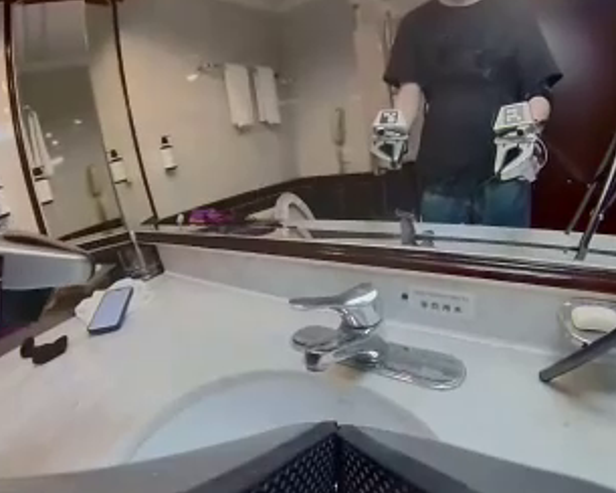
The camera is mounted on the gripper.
point (411, 302) camera distance (centimetres): 44.5
measured depth of point (285, 283) (centimetres): 61.0
point (326, 356) depth (centimetres): 30.5
point (150, 362) depth estimate (centimetres): 49.0
